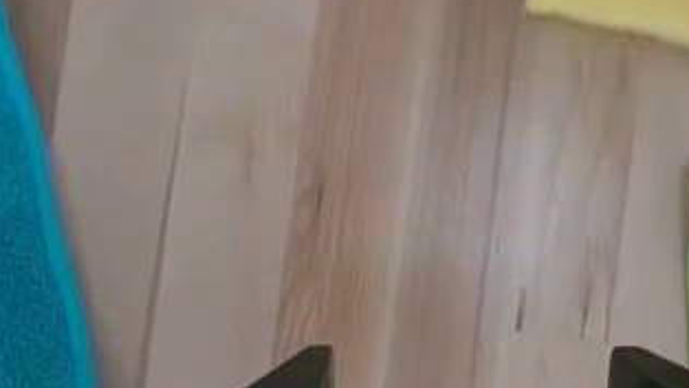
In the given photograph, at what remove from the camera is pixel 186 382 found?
0.854 feet

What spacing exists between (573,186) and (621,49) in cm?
5.9

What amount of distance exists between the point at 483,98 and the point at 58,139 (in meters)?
0.157

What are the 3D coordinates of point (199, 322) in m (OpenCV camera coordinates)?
(-0.053, 0.047, 0.263)

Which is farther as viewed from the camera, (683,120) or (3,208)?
(683,120)

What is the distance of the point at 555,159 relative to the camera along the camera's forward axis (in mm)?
276

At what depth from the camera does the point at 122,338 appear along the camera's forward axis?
0.260 metres

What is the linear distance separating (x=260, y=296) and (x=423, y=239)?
6.5cm

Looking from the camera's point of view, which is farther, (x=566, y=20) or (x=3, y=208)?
(x=566, y=20)

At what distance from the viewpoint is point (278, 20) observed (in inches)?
10.75

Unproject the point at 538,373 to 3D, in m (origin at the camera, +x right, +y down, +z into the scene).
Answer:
(0.076, 0.070, 0.269)

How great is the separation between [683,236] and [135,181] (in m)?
0.214

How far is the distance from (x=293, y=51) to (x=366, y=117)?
0.119 feet

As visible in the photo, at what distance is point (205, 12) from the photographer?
0.890 feet

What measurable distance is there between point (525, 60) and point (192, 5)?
12.7 cm

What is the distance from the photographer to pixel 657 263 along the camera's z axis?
0.905 feet

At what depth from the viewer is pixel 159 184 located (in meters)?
0.266

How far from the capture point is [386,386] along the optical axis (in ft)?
0.870

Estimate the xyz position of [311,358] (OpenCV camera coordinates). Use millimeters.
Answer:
(-4, 23, 99)

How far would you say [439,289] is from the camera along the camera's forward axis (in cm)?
26.9
